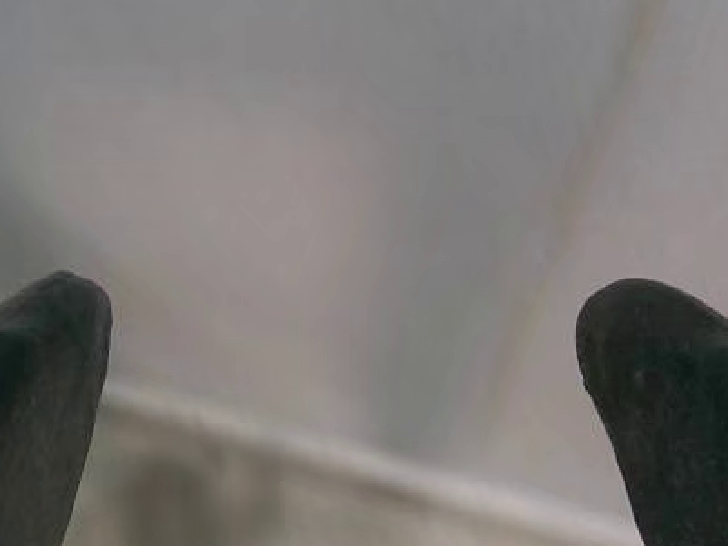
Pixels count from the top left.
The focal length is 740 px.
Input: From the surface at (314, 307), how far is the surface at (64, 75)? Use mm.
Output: 195 millimeters.
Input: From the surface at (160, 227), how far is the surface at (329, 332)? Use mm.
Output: 127 millimeters.
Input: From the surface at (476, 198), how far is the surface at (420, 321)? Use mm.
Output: 121 millimeters.
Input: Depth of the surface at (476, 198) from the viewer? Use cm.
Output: 31.5 centimeters.
